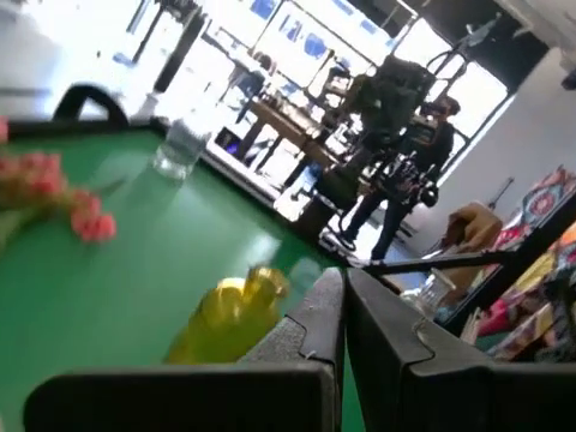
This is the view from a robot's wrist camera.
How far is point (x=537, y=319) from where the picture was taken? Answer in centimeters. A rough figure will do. roughly 260 centimeters
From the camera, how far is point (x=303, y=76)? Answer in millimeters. roughly 4564 millimeters
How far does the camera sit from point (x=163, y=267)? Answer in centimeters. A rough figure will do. roughly 44 centimeters
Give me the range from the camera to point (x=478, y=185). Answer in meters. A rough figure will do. roughly 4.77 meters
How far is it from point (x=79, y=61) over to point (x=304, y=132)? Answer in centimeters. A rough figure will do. roughly 253 centimeters
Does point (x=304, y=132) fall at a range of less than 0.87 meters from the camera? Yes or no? no
